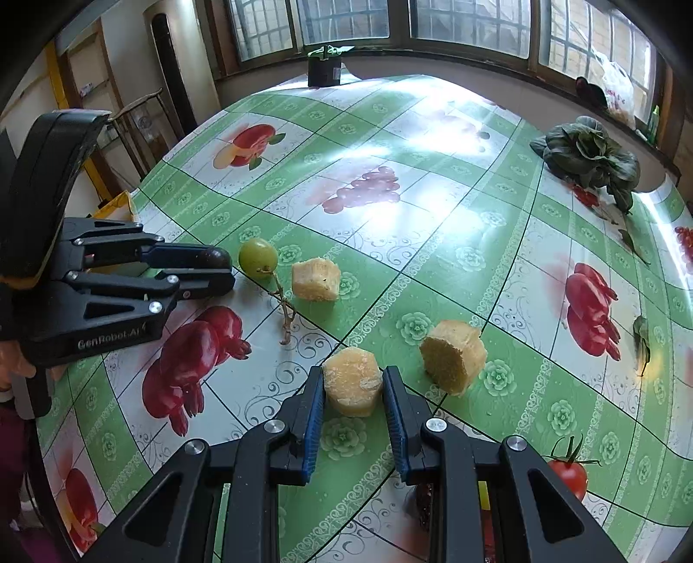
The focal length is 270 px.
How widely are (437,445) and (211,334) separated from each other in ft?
0.468

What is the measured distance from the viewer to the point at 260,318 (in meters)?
0.156

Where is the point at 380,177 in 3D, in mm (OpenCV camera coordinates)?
(30, -124, 231)

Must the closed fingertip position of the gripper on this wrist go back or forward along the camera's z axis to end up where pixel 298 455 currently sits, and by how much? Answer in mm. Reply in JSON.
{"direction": "back", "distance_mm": 58}

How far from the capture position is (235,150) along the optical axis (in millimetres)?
278

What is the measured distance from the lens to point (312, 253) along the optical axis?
0.595 feet

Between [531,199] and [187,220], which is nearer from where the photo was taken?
[531,199]

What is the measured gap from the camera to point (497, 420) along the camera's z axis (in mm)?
110

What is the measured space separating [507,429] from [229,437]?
0.466ft

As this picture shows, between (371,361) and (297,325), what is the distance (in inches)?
2.09

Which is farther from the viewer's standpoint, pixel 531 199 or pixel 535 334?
pixel 531 199

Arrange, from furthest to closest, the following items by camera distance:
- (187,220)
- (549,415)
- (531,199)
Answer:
1. (187,220)
2. (531,199)
3. (549,415)

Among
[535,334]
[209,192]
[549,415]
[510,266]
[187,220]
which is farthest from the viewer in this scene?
[209,192]

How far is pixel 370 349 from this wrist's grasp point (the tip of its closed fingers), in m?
0.020

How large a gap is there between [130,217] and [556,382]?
13.94 inches

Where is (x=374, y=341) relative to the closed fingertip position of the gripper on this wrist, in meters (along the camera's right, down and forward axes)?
(0.012, -0.019, 0.012)

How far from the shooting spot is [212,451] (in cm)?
6.9

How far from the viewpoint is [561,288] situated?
14.7 centimetres

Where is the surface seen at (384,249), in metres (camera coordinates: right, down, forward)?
(0.024, -0.039, 0.177)

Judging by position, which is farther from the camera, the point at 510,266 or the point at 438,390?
the point at 510,266

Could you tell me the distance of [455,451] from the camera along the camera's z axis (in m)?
0.065

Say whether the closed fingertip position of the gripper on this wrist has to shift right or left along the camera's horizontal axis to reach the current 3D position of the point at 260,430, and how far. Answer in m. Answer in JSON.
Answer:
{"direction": "left", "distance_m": 0.029}

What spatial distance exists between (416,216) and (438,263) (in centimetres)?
5.0

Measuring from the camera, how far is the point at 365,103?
294 mm

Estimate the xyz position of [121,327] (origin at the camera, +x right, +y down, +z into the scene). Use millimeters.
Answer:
(-101, 9, 87)

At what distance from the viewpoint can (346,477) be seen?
10.4cm

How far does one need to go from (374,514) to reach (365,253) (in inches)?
6.04
